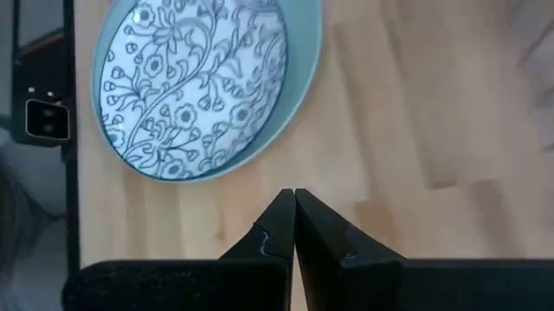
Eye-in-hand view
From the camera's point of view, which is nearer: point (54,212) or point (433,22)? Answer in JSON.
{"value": "point (433,22)"}

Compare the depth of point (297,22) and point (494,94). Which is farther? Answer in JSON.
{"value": "point (297,22)"}

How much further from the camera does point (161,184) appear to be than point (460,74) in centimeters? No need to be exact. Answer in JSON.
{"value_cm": 8}

